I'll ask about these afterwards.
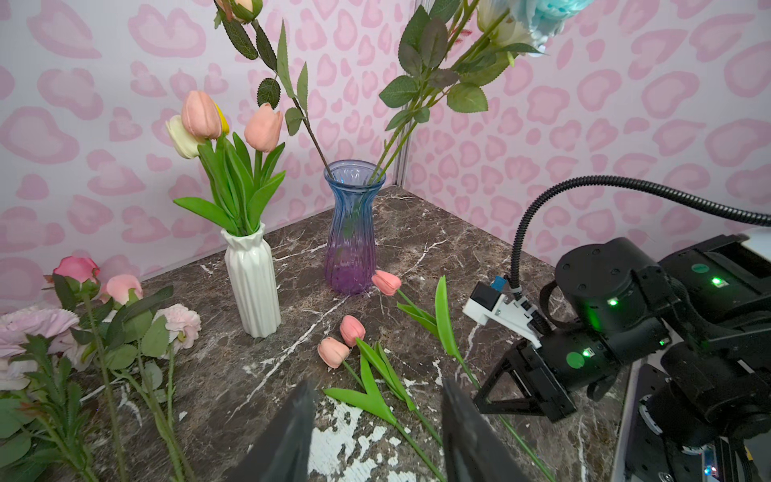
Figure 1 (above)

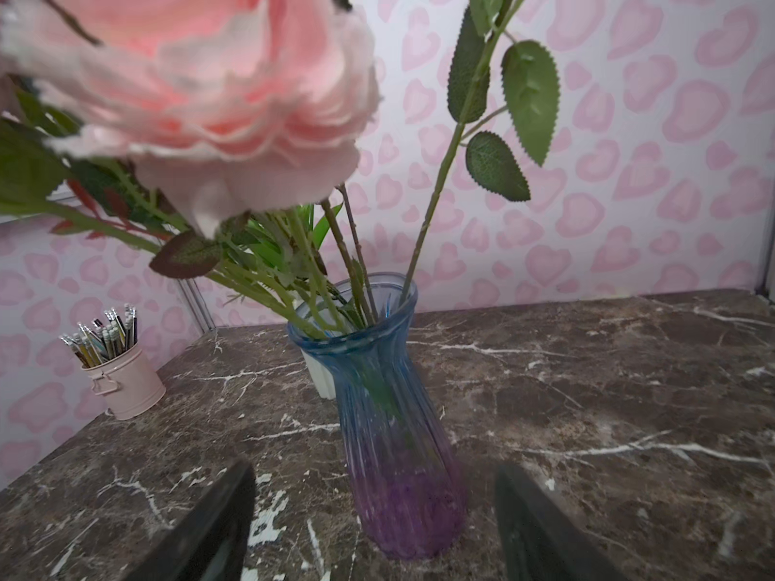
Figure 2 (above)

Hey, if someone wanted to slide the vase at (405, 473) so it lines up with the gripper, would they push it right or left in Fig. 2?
left
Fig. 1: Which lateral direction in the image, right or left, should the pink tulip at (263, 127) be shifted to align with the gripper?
right
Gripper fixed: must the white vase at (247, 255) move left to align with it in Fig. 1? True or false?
False
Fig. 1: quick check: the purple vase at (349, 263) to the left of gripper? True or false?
True
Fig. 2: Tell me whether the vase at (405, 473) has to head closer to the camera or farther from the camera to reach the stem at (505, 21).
closer
